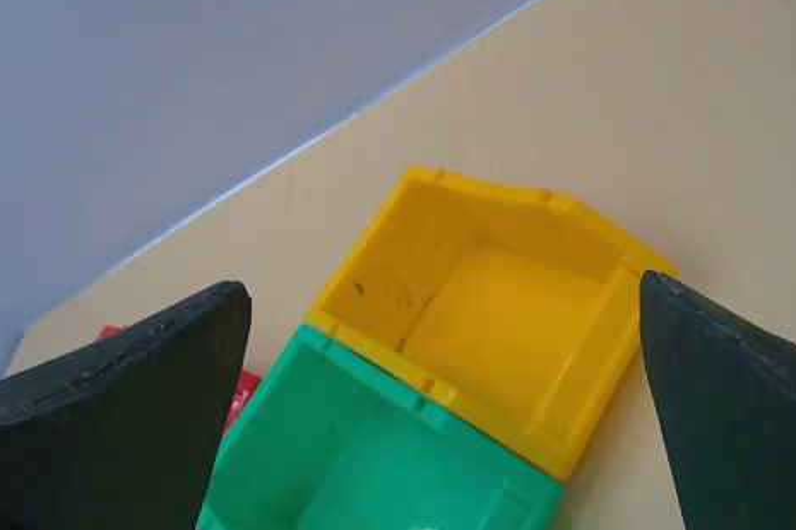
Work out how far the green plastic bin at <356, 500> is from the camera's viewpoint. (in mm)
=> 403
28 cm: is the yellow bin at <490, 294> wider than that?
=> No
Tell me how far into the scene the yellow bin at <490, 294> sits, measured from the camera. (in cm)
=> 42.8
